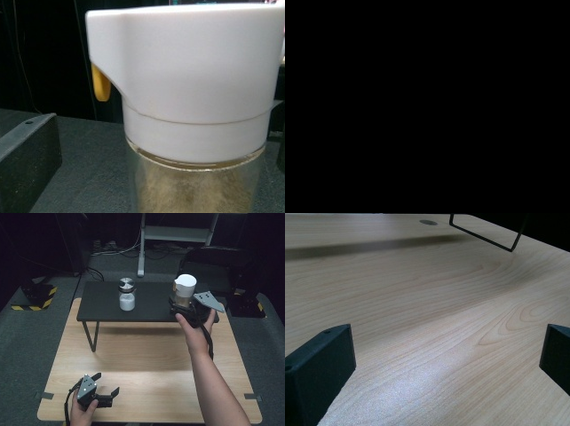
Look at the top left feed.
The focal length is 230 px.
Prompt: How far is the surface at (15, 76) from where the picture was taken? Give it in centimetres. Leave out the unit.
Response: 123.7

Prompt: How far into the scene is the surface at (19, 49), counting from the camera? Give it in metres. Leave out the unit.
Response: 1.191

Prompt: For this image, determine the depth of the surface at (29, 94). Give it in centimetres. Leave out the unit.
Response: 129.6

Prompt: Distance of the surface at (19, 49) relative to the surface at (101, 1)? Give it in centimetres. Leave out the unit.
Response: 57.6

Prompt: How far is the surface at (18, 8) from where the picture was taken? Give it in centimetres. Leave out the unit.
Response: 111.5

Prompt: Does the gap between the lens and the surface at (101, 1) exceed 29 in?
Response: Yes

